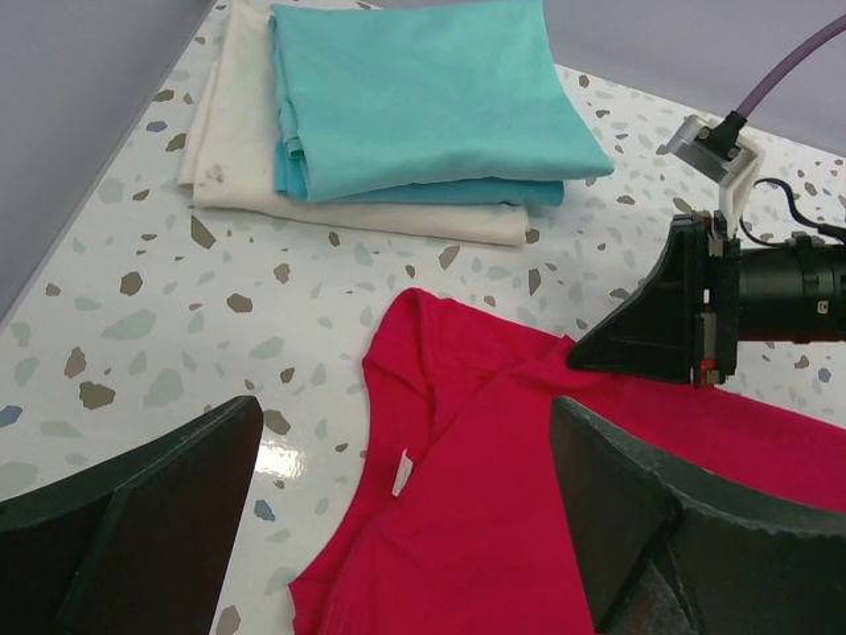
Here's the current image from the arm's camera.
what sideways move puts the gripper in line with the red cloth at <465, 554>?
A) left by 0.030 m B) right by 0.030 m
B

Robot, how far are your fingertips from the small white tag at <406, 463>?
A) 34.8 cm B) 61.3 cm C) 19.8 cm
C

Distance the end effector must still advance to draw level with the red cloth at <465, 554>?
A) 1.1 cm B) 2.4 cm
B

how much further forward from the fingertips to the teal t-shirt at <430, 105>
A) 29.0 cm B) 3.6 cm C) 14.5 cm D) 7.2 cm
A

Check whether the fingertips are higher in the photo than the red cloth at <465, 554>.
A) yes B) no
A

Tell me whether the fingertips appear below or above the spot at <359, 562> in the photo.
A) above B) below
A

